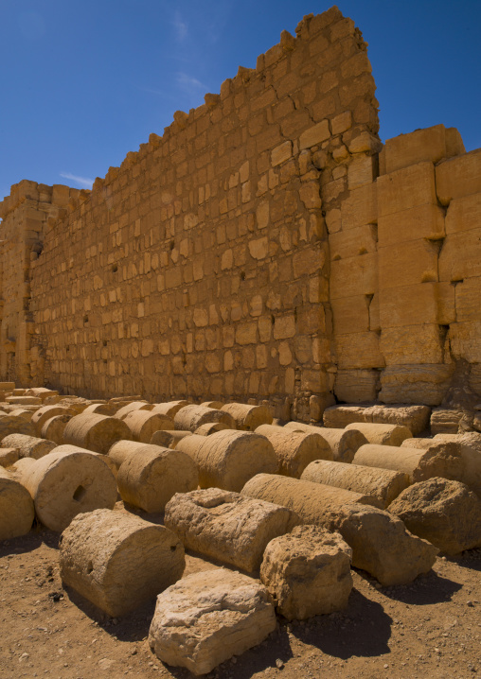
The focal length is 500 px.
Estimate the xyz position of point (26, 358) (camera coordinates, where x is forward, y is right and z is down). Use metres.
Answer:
(16.02, -6.80, 0.62)

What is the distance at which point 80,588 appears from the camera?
277cm

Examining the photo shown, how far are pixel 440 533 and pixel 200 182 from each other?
7127mm

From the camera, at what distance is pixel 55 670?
84.2 inches

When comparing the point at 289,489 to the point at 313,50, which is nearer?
the point at 289,489

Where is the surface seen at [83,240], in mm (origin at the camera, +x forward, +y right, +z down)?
(13070, -4057, -2562)

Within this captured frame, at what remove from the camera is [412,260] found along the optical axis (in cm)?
546

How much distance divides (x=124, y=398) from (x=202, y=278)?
270 centimetres

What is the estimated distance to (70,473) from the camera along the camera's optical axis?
12.8ft

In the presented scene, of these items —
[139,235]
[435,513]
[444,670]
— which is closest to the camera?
[444,670]

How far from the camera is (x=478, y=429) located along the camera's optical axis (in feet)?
15.8

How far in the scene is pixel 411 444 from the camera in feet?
13.9

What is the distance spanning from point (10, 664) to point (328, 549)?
1523 millimetres

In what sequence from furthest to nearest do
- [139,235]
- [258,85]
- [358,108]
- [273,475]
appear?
[139,235]
[258,85]
[358,108]
[273,475]

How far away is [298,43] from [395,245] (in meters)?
3.32

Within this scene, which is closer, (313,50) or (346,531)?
(346,531)

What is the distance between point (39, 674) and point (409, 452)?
2.90 metres

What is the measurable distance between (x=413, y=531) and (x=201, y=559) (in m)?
1.35

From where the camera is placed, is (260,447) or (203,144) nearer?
(260,447)

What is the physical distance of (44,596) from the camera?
9.39 feet

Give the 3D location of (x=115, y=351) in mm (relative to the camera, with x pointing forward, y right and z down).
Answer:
(11289, -2805, 265)

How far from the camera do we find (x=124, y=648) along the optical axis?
229 centimetres

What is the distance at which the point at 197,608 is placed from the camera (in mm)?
2199
